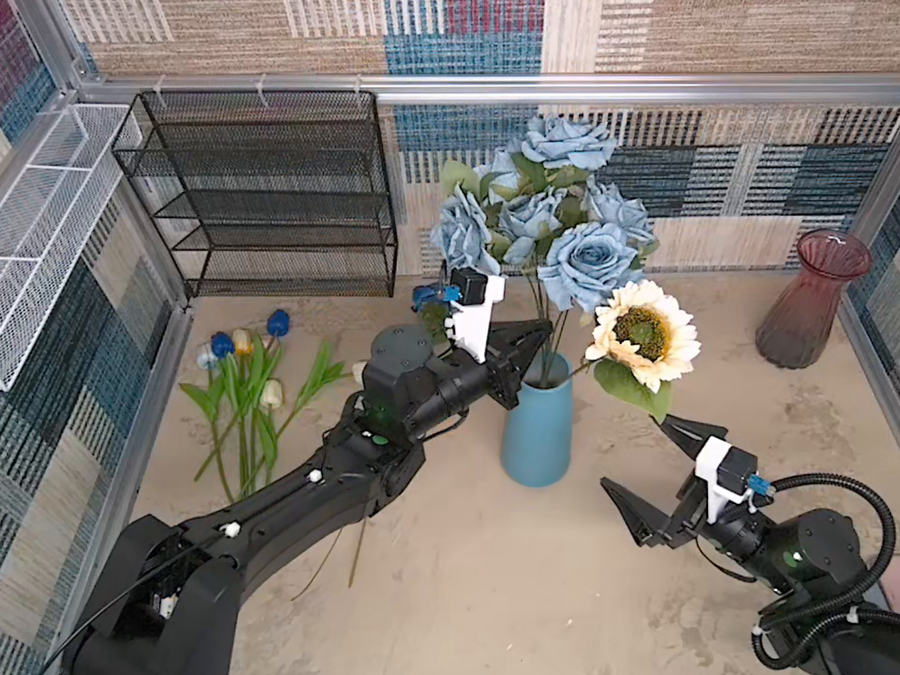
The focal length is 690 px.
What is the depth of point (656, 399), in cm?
63.3
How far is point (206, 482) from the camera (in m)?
0.98
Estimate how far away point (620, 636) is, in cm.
85.4
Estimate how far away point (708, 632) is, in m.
0.85
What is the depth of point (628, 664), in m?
0.83
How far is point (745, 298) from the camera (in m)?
1.23
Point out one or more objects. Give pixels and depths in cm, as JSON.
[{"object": "black wire shelf rack", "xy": [250, 194], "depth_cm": 112.1}, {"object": "red ribbed glass vase", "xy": [795, 334], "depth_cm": 106.9}]
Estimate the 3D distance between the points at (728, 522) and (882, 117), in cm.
74.9
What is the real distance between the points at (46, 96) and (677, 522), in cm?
95.4
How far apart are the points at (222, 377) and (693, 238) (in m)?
0.83
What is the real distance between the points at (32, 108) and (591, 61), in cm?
74.4
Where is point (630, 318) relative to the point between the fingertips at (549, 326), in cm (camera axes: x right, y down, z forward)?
5.8, -0.2, -15.6
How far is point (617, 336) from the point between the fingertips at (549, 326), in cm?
16.9
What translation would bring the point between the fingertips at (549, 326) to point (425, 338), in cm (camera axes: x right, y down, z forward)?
-12.7, 1.6, -13.4
